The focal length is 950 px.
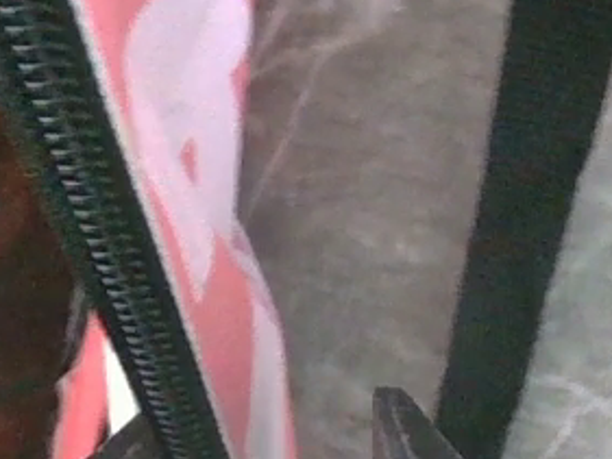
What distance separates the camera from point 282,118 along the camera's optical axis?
0.813 feet

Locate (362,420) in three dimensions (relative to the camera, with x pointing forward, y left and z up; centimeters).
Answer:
(23.9, -1.4, -4.9)

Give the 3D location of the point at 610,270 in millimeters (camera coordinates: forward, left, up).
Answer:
(185, -60, -8)

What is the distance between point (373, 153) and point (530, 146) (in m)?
0.044

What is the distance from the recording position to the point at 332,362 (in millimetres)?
244

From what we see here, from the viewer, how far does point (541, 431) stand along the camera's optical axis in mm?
200

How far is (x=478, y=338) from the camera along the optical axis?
8.26 inches

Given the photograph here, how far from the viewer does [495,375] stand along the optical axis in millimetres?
208

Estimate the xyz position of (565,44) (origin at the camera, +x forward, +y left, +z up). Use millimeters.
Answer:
(187, -51, 36)

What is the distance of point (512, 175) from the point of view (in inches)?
7.85

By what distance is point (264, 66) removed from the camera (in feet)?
0.820

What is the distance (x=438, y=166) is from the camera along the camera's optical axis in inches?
8.37

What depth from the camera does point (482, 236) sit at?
0.207m
